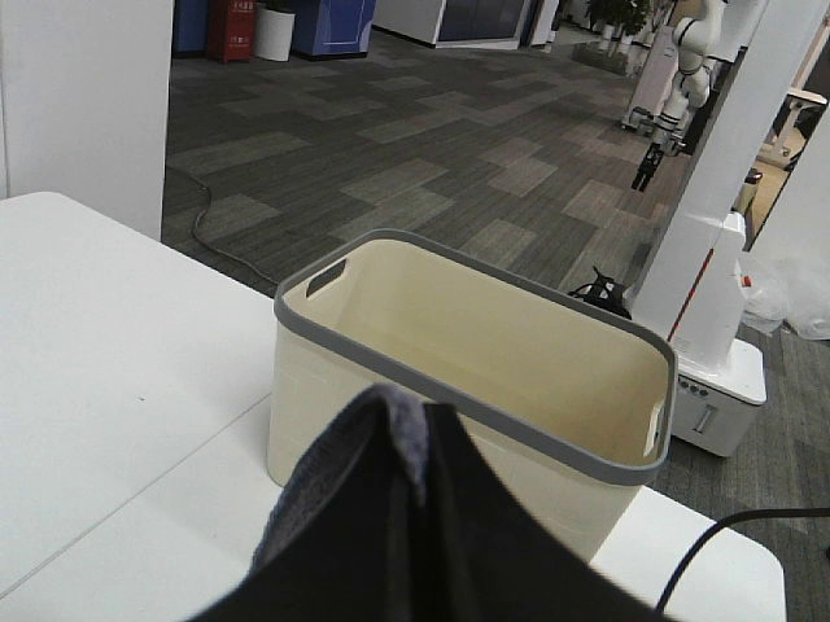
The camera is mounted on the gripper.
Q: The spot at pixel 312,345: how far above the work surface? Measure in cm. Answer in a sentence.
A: Measured up from the work surface, the spot at pixel 312,345 is at 18.4 cm.
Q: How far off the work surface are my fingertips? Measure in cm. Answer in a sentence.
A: To bring its tips level with the work surface, the hand must descend 41.5 cm.
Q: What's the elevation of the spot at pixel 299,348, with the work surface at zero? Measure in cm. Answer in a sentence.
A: The spot at pixel 299,348 is 17.5 cm above the work surface.
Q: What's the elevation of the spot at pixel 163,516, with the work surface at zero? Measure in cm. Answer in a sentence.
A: The spot at pixel 163,516 is 0.0 cm above the work surface.
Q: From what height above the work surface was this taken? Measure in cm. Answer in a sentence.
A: The lens's height over the work surface is 49.6 cm.
